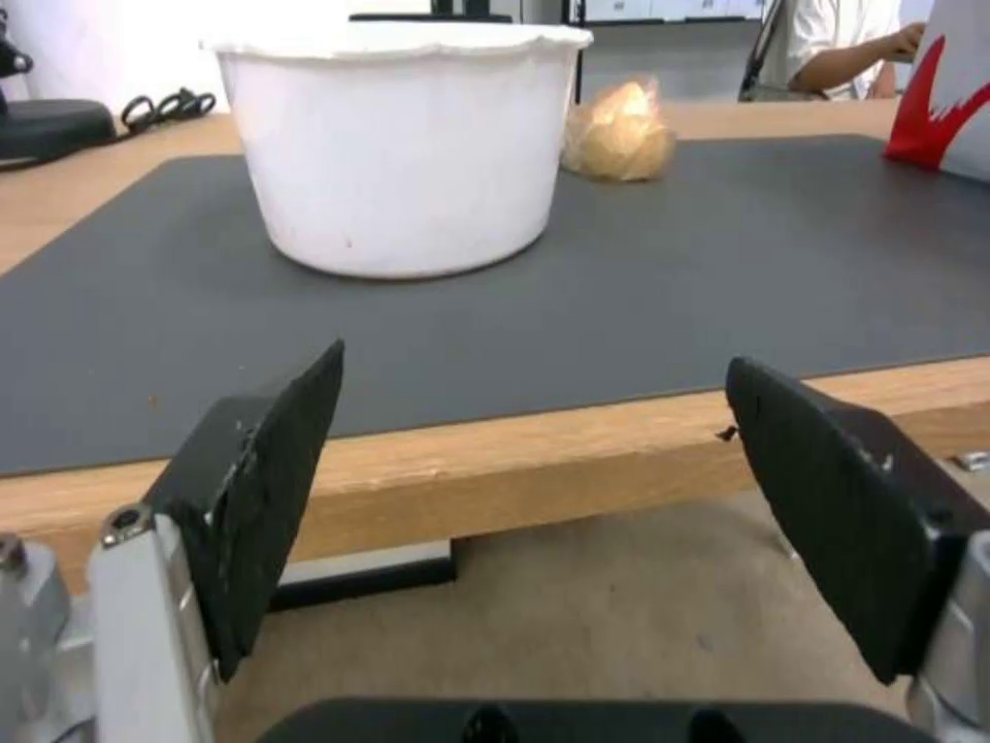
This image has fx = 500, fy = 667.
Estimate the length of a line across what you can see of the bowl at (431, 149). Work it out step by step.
True span ≈ 18.3 cm
Edges: (240, 139), (558, 157)
Apparent span = √((558 − 240)² + (157 − 139)²) = 319 px
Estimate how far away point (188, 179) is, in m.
0.45
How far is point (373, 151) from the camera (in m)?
0.25
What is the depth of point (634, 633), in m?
1.04
